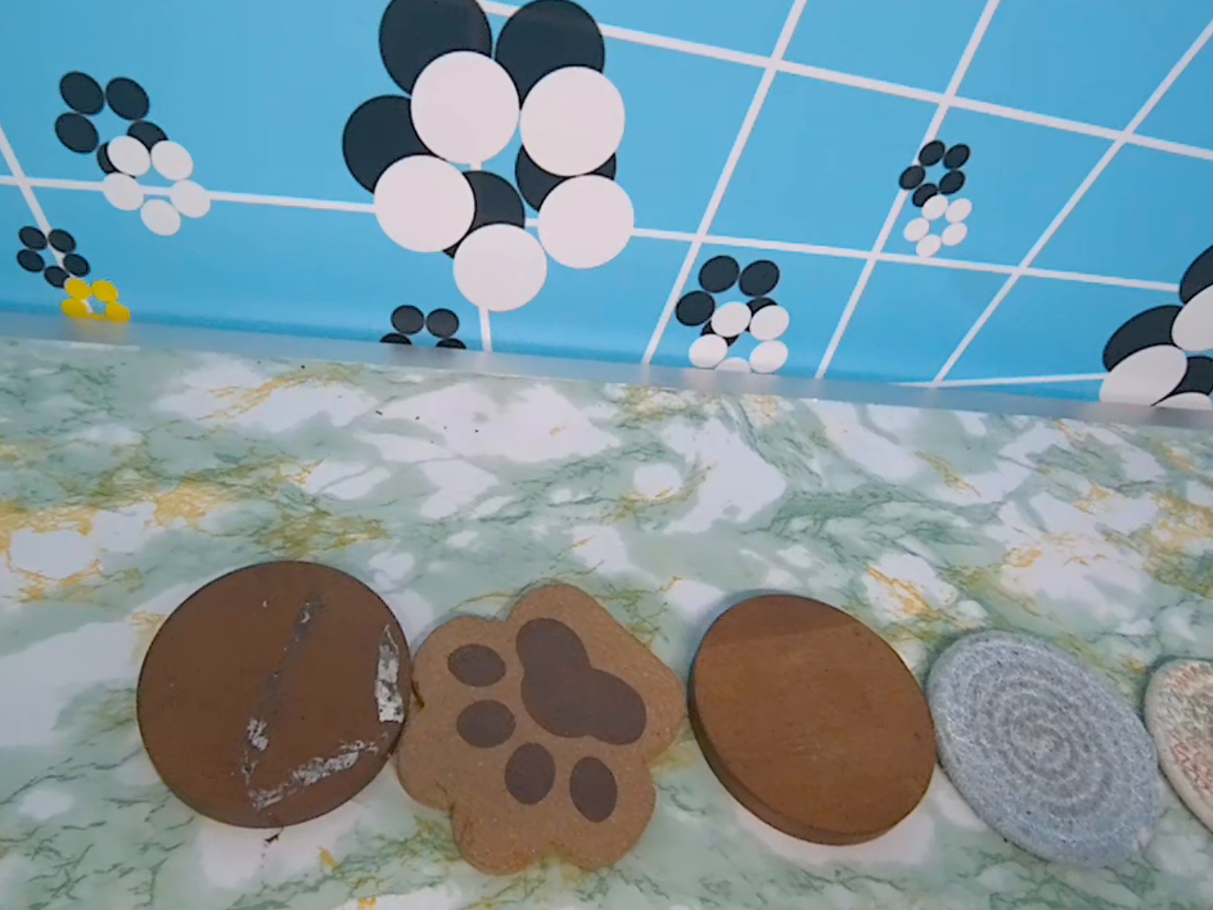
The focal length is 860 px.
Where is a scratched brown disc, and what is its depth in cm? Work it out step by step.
Location: (273, 690)
Edge pixels: (136, 694), (410, 694)
Size in pixels = 410 - 136 = 274 px
Physical size ~ 11.3 cm
Depth = focal length * physical size / size in pixels = 860 * 11.3 / 274 = 35.5 cm
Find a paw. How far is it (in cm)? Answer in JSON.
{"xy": [536, 722], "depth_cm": 37.3}
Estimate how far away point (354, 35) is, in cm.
42.2
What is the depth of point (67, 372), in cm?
47.7
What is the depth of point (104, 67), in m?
0.426
